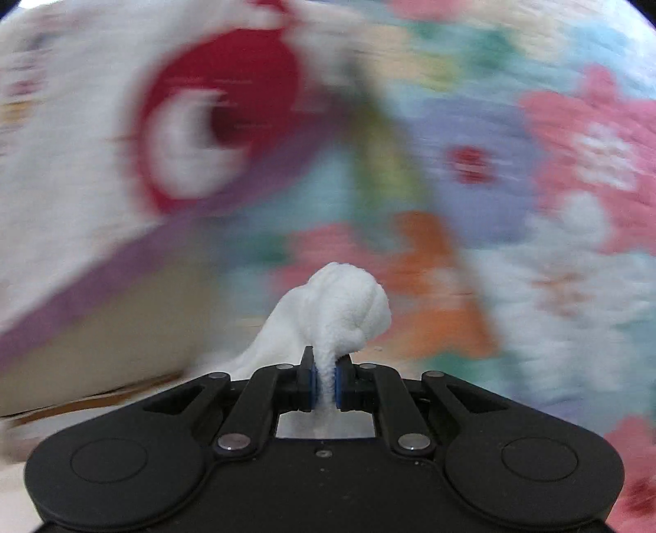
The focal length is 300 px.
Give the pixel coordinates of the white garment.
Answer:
[345,307]

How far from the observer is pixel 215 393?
77mm

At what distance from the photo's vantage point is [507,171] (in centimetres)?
23.3

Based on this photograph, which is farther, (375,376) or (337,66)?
(337,66)

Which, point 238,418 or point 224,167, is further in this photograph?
point 224,167

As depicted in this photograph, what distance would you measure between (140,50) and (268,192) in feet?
0.733

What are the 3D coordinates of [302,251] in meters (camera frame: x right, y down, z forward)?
(-0.025, -0.031, 0.341)

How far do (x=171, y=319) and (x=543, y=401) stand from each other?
1.426 ft

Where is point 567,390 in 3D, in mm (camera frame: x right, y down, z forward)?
(221, 101, 199)

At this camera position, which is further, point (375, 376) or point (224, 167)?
point (224, 167)

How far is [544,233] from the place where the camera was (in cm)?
21.7

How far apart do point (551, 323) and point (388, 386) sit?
0.231 meters

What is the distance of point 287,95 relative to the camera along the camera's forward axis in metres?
0.264

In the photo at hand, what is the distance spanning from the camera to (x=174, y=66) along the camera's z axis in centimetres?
22.1

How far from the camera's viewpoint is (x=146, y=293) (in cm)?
32.8

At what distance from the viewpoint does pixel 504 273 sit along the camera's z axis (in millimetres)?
248

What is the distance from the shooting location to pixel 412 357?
338 mm

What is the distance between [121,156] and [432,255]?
13.97 inches
